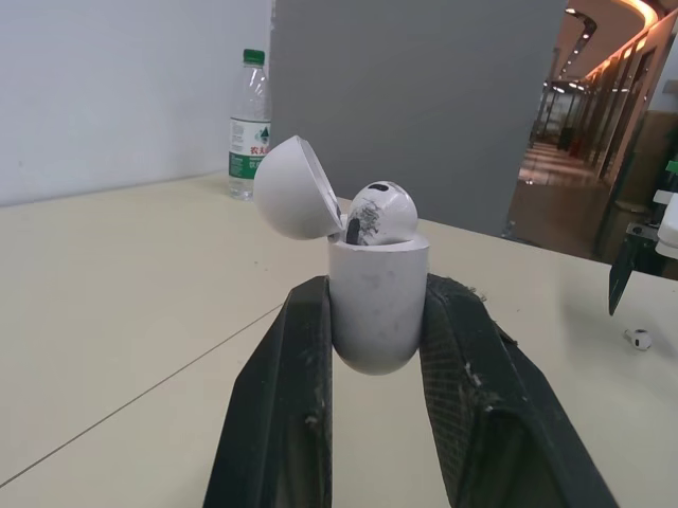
<question>Give the depth of the white earbud case seen at [376, 316] relative to the camera.
A) 80 mm B) 26 mm C) 55 mm D) 38 mm</question>
<answer>A</answer>
<question>From the camera's viewpoint, is the surface at [470, 304] closer in than the surface at [624, 362]?
A) No B) Yes</question>
<answer>B</answer>
<question>Calculate the distance from the surface at [470, 304] to the white earbud case seen at [376, 316]. (Unit: millimetres) A rough figure will do.</question>
<answer>18 mm</answer>
<question>Between the surface at [624, 362] and the surface at [285, 193], what's the distance?
A) 80 mm B) 170 mm C) 359 mm</question>
<answer>C</answer>
<question>From this vantage point, how far off is the surface at [503, 360]?
A) 40 mm B) 15 mm C) 65 mm D) 25 mm</question>
<answer>C</answer>
<question>The surface at [131, 435] further away than the surface at [285, 193]?
A) Yes B) No</question>
<answer>A</answer>
<question>So how far away from us is the surface at [400, 199] in this picture?
A) 81 mm B) 50 mm</question>
<answer>A</answer>
<question>Say the depth of the surface at [403, 227].
A) 146 mm B) 24 mm C) 80 mm D) 44 mm</question>
<answer>C</answer>
